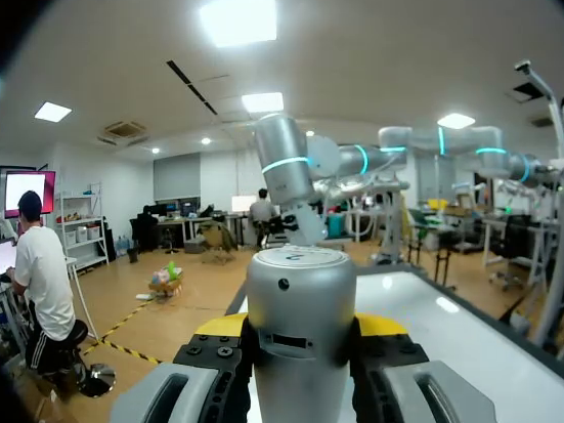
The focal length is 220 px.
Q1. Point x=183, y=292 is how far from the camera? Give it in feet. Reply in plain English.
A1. 8.0 feet or so.

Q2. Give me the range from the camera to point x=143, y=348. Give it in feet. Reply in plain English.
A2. About 4.0 feet.

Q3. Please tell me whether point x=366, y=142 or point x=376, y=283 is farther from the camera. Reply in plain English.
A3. The more distant is point x=366, y=142.

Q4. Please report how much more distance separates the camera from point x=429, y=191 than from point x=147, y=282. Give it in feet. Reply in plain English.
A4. 5.0 feet behind.

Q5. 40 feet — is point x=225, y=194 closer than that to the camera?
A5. Yes

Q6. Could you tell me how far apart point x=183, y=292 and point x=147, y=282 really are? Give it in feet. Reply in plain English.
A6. They're about 2.6 feet apart.

